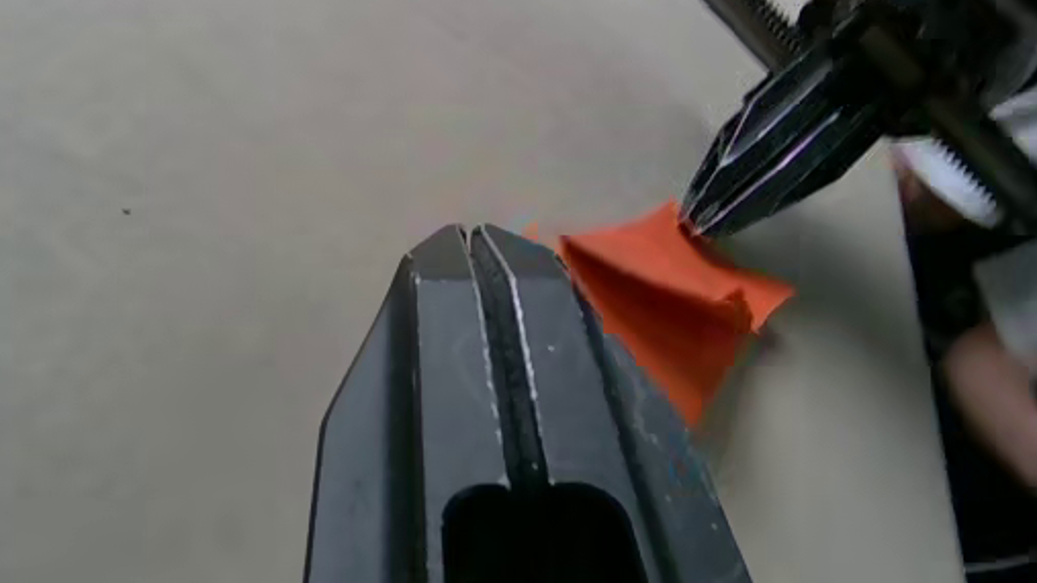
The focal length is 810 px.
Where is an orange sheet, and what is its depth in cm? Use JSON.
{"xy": [682, 309], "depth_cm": 17.2}
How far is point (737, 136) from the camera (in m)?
0.217
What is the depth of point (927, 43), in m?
0.202
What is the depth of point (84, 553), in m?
0.087
